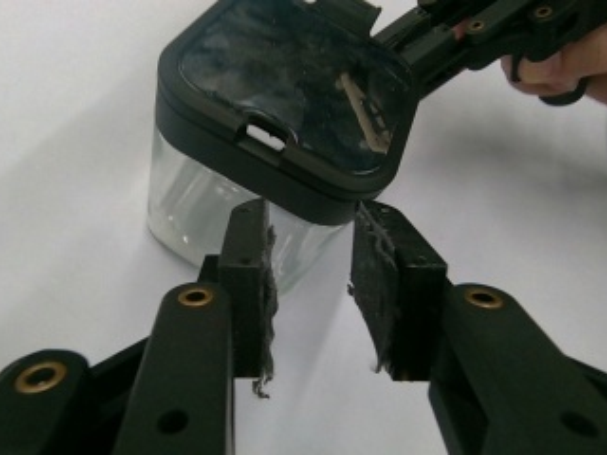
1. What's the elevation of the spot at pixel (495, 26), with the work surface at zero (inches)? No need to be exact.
4
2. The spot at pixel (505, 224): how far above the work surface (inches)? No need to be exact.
0
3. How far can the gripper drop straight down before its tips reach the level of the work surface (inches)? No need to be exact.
3
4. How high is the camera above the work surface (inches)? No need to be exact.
6
